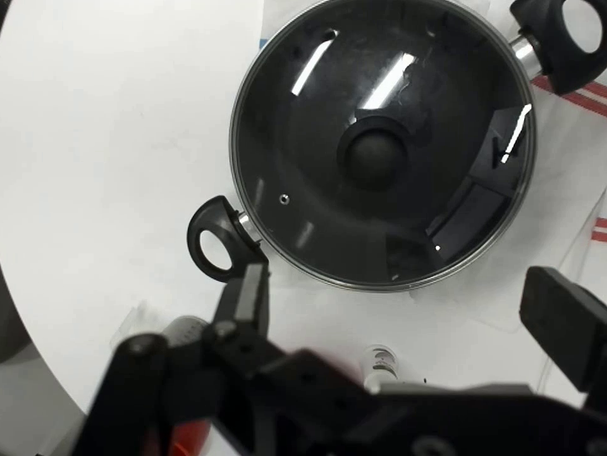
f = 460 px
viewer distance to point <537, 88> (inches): 17.9
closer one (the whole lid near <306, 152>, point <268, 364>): point <268, 364>
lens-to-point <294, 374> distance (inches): 3.6
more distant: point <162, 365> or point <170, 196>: point <170, 196>
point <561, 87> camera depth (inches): 14.2
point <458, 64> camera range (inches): 15.8
